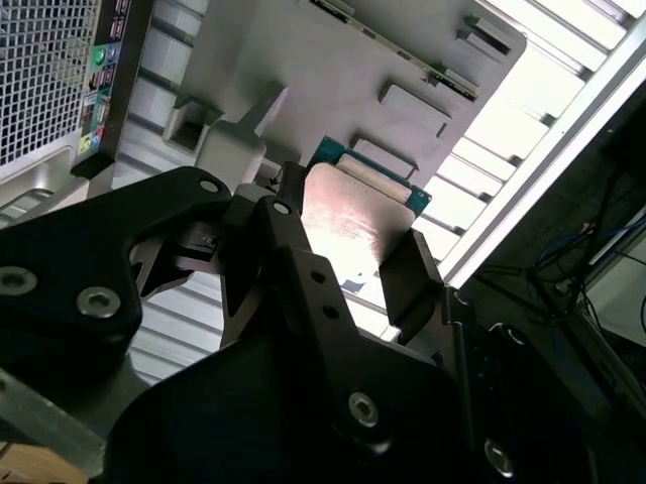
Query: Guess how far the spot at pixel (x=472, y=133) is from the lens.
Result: 33.0cm.
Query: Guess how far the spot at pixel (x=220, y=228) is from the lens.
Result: 10.7cm.
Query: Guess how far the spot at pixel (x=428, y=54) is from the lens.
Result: 29.5cm.
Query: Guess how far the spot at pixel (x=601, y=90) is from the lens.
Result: 30.8cm.
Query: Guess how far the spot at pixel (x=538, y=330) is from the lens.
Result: 152.8cm.
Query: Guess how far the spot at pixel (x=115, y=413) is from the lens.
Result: 6.2cm.
